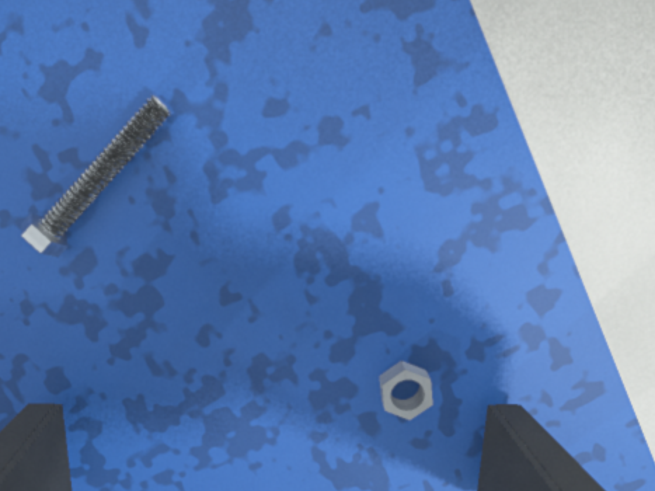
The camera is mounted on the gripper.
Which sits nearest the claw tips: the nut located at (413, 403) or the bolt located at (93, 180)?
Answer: The nut.
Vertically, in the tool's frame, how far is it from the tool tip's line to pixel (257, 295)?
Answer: Up: 3.3 cm.
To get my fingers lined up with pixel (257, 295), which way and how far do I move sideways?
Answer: Left: 0.4 cm.
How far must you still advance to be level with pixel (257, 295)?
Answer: Around 0.5 cm.
